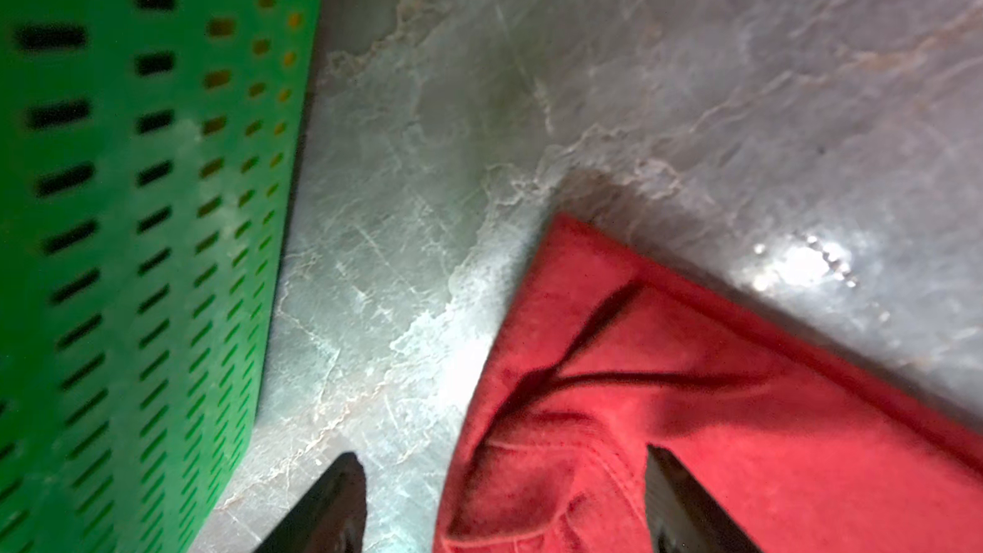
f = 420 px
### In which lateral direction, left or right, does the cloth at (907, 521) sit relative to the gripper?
right

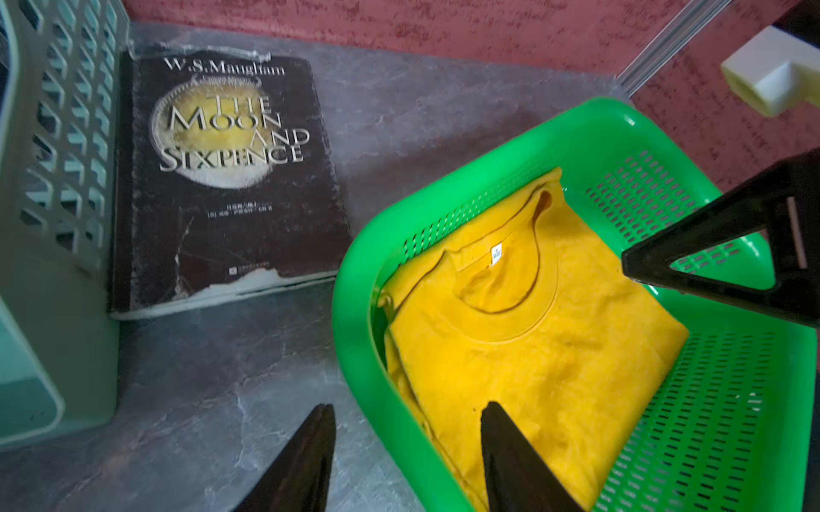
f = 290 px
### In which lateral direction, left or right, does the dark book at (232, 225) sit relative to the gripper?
left

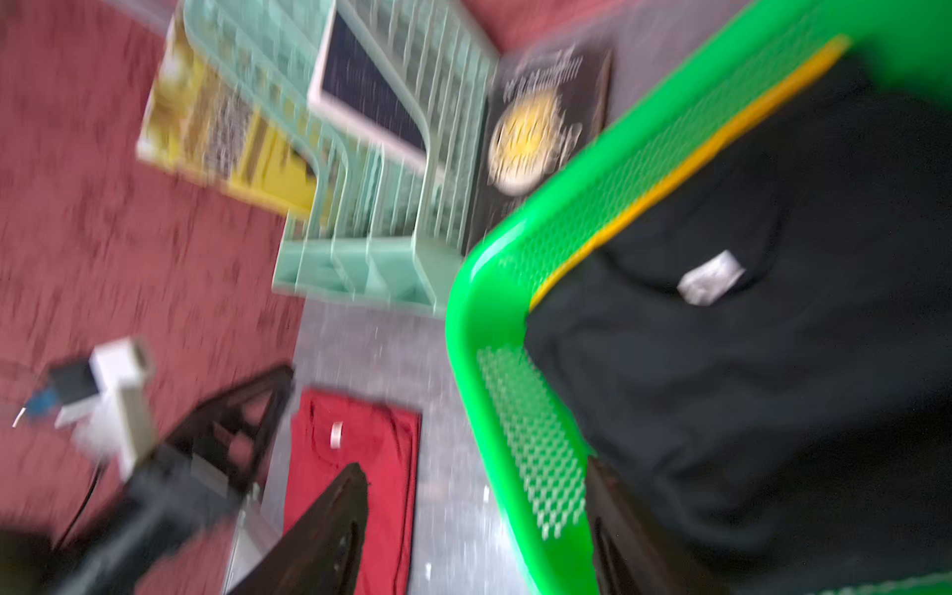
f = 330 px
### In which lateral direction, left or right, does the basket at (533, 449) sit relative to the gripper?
right

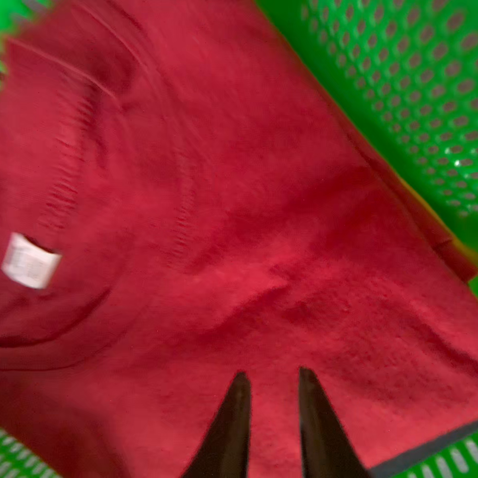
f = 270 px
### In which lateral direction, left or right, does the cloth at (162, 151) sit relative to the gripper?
left

